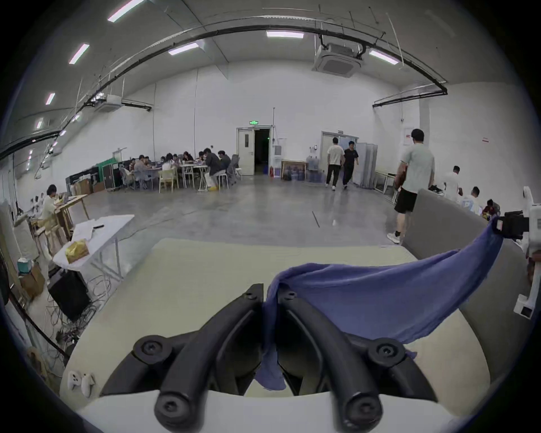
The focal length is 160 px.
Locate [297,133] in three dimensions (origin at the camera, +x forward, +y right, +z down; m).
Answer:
(6.075, 1.145, -3.531)

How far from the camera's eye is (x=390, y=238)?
7.125 ft

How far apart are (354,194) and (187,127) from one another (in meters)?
7.465

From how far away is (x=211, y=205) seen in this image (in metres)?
3.332

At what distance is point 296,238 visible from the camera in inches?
84.00

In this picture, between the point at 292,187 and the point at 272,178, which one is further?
the point at 272,178

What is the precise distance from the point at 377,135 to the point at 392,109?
1857 millimetres

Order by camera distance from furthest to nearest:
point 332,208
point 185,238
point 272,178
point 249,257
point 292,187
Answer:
1. point 272,178
2. point 292,187
3. point 332,208
4. point 185,238
5. point 249,257

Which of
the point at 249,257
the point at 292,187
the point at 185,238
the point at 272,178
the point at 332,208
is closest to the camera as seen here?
the point at 249,257

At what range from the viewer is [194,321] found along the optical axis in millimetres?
521

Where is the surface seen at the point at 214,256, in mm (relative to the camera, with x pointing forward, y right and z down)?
(938, -349, 245)

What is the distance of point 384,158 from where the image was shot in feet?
20.222

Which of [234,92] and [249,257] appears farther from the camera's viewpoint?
[234,92]

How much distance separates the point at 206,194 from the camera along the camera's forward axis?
13.320 feet

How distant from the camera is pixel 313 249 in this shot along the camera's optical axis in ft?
3.453

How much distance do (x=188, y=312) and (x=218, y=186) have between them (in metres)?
4.389

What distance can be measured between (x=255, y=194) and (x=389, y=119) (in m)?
7.439

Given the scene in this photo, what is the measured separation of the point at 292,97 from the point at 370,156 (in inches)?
157.39

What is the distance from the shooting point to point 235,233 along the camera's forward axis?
2.215 metres

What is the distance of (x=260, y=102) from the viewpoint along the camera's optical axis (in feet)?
18.224

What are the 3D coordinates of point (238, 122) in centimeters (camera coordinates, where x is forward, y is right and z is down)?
(591.3, -136.7, -401.3)

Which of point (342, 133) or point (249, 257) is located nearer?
point (249, 257)

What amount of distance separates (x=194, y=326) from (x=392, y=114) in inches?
375.31
